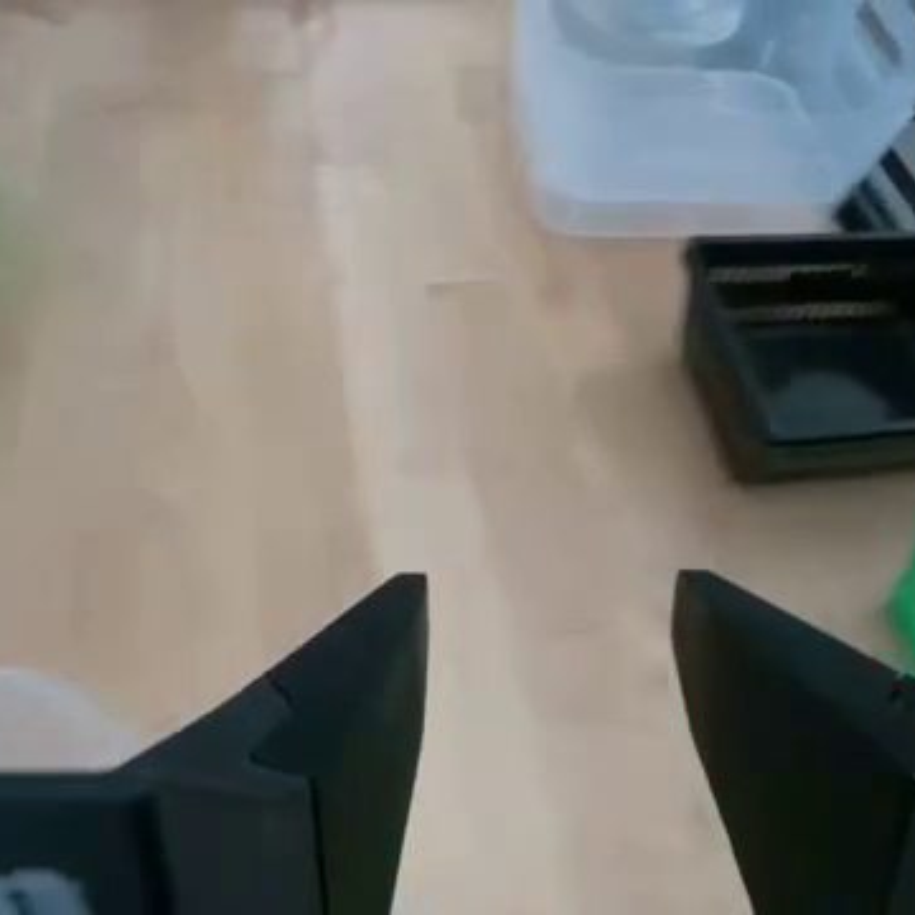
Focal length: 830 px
1. Starting at the middle of the photo, does the path to the black basket near (875,359) head away from or towards the right border?
towards
2. If the black basket near (875,359) gets towed away from the middle of the image, which side goes last, right or left?
left
